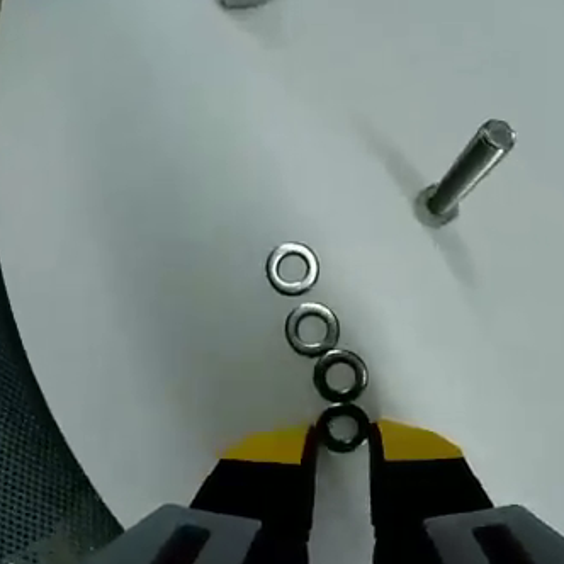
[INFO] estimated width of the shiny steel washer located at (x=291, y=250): 2 centimeters
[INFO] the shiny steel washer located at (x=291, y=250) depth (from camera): 13 centimeters
